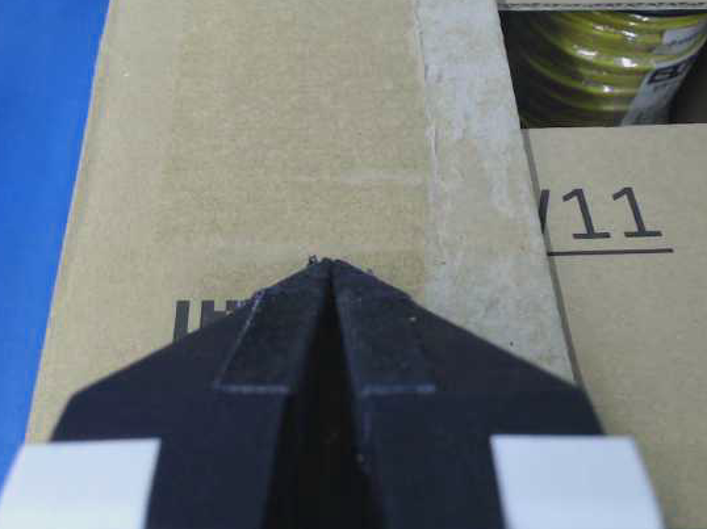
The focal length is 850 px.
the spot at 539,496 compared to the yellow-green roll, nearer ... The spot at 539,496.
